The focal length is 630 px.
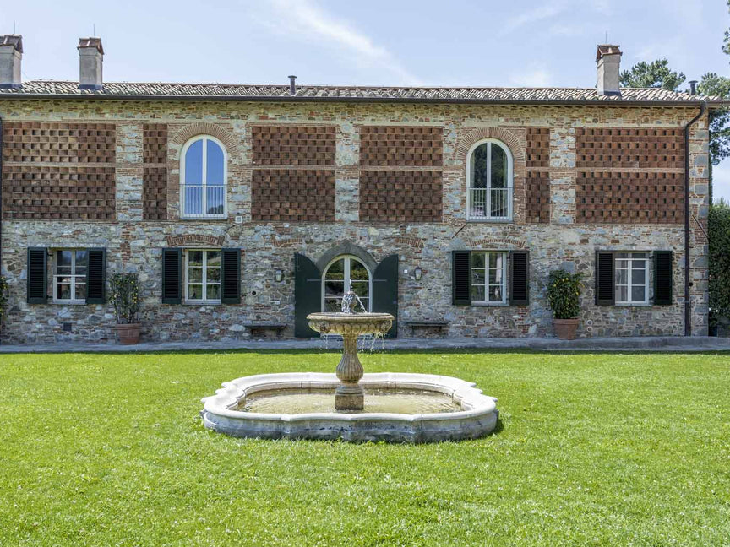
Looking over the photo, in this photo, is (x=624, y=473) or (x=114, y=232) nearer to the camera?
(x=624, y=473)

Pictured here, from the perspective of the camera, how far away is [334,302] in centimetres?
1613

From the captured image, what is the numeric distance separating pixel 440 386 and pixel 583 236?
9.68m

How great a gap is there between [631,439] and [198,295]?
12.1 m

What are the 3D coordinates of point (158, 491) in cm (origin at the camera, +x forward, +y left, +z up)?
(438, 144, -152)

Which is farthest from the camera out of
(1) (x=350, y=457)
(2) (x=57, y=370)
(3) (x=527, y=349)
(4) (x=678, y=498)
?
(3) (x=527, y=349)

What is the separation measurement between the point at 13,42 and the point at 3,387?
11495 millimetres

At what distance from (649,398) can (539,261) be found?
842 centimetres

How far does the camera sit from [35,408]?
281 inches

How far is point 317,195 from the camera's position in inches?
626

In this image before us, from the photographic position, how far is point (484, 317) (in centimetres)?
1609

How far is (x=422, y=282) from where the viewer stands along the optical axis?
52.5ft

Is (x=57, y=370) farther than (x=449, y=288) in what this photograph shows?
No

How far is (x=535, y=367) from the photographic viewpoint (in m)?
11.2

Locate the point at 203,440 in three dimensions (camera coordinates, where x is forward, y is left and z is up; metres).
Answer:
(5.69, 1.46, -1.51)

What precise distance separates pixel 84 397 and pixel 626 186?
13766mm

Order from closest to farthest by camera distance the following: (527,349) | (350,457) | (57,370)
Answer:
(350,457)
(57,370)
(527,349)

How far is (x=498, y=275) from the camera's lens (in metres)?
16.4

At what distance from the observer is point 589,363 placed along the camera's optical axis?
11.7 m

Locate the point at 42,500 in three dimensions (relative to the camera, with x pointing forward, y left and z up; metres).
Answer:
(4.21, 2.16, -1.52)

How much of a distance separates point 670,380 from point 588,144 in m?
8.39

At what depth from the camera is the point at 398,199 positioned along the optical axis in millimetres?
16012
